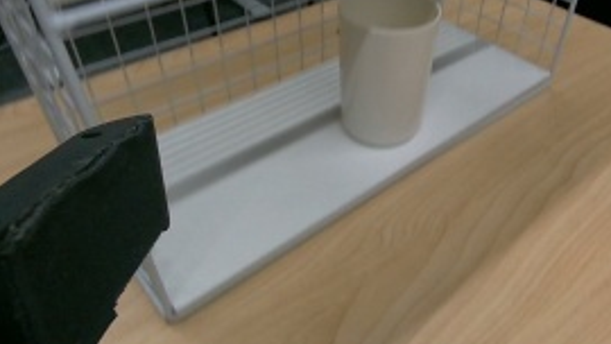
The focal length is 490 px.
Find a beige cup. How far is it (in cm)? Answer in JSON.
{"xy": [383, 66], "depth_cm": 33.0}
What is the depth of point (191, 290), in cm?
28.2
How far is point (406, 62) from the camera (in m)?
0.331
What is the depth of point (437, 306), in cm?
29.9
